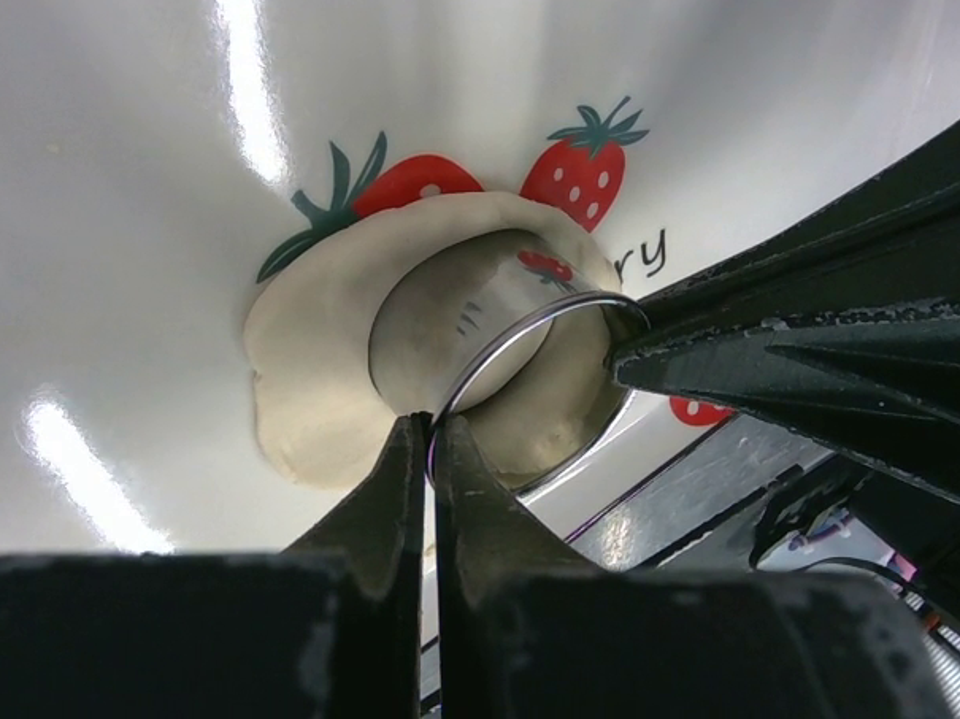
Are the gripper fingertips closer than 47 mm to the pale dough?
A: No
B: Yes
B
